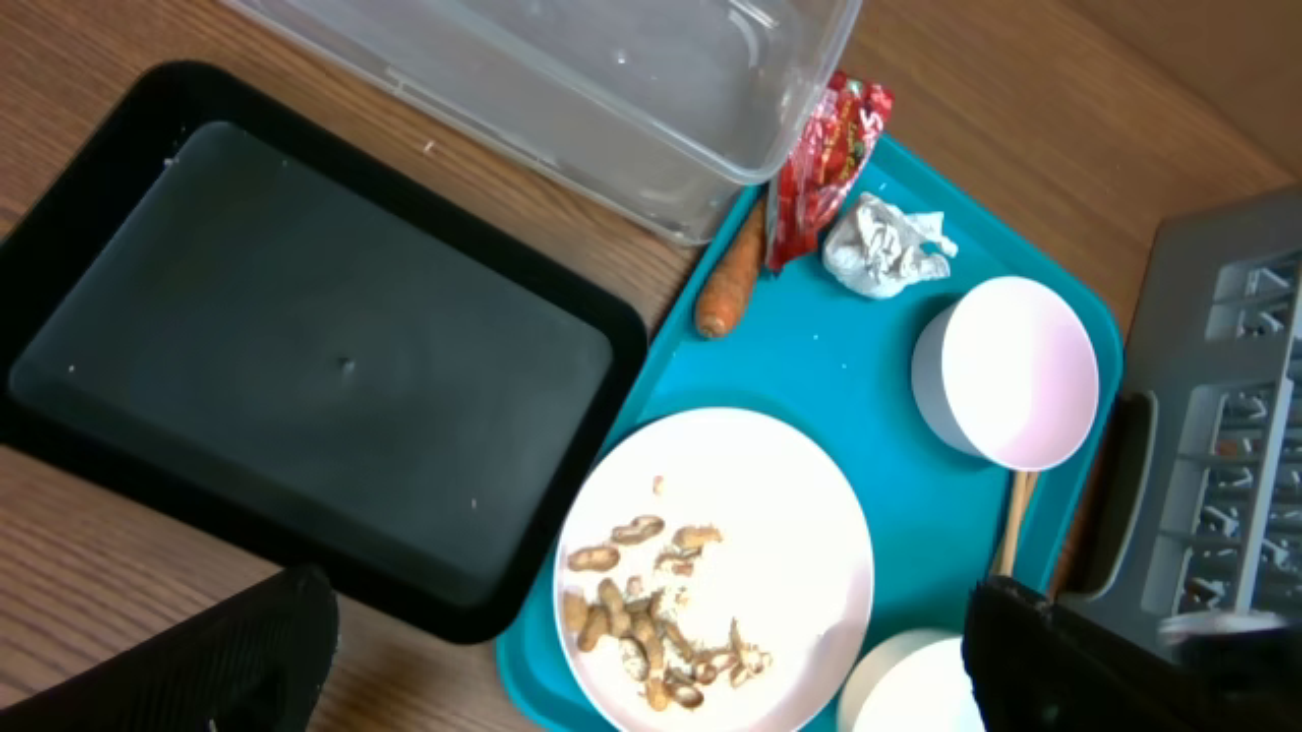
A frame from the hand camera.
If x were measured rightward from the left edge, which of the snack wrapper at (x=879, y=261) and the image centre would have the higher x, the centre or the object?
Answer: the object
If this photo were flipped left-to-right, on which side would the snack wrapper at (x=879, y=261) appear, left or right?
Answer: left
